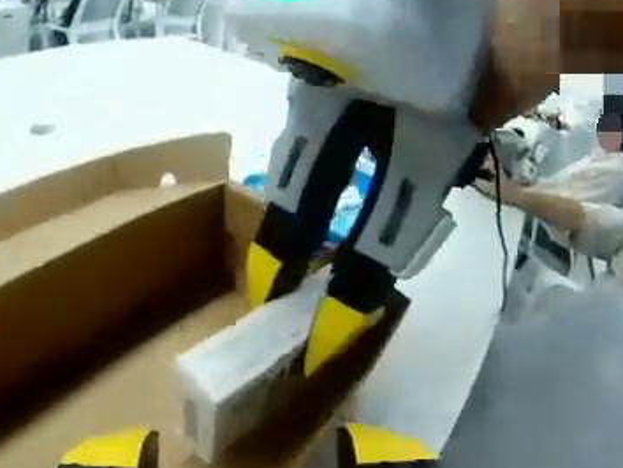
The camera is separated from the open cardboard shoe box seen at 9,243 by 0.236 m.
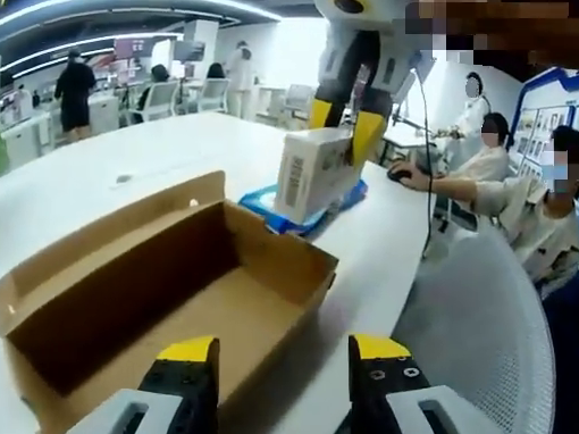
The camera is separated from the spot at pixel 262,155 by 0.688 m.
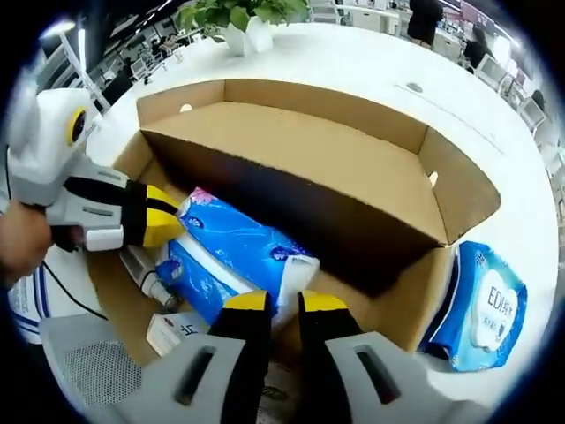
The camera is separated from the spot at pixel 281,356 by 0.119 m.
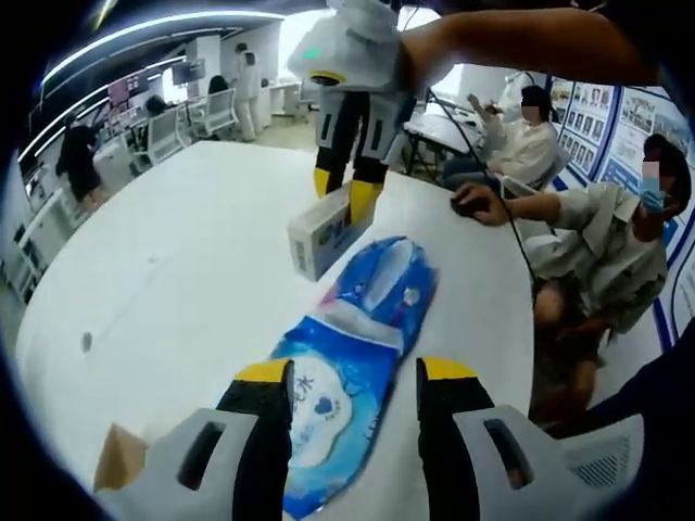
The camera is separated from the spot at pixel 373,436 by 0.168 m.
